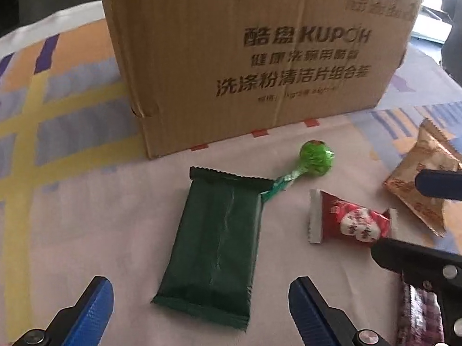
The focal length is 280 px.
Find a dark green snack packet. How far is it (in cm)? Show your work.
Position in the image: (208, 278)
Endpoints: (198, 317), (235, 175)
Span in the image = sqrt((235 - 198)^2 + (317 - 175)^2) = 147 px
Actual span: about 8.6 cm
Depth = focal length * actual span / span in the image = 280 * 8.6 / 147 = 16.4 cm
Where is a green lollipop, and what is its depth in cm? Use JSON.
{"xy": [315, 156], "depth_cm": 17.7}
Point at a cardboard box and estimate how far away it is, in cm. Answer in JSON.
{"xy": [239, 31], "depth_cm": 13.0}
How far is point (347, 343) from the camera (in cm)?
6.9
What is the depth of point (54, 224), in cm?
17.8
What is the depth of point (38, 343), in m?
0.068
